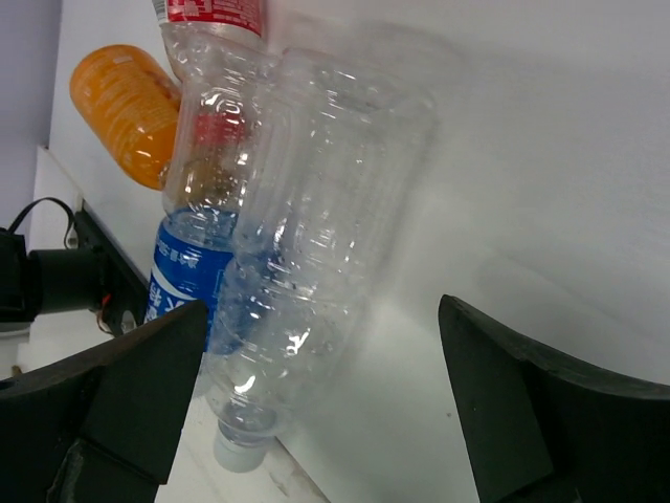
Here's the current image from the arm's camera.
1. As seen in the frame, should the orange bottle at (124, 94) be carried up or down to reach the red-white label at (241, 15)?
Up.
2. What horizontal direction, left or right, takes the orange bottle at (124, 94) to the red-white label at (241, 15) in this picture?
Right.
